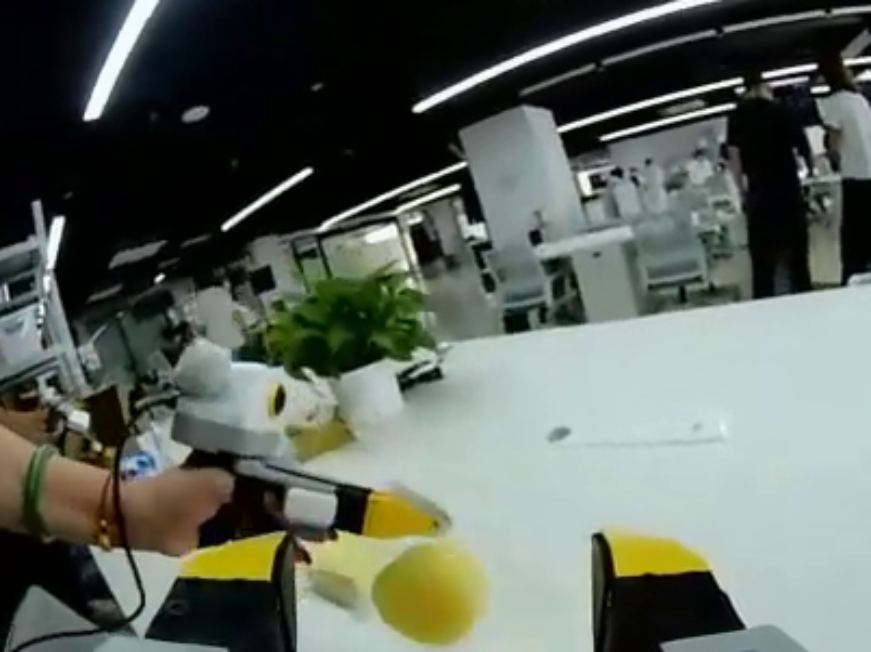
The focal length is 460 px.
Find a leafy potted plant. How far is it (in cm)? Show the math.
Position in the image: (356, 326)
Opposite edges: (324, 375), (404, 275)
Size in pixels = √((404 - 324)² + (375 - 275)²) = 128 px
True size ≈ 27.2 cm
Depth = focal length · true size / size in pixels = 460 · 27.2 / 128 = 97.8 cm
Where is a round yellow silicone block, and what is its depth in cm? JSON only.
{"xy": [432, 590], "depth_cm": 27.0}
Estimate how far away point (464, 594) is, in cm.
27.1
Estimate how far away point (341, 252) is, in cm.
549.3
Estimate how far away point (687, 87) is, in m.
4.789
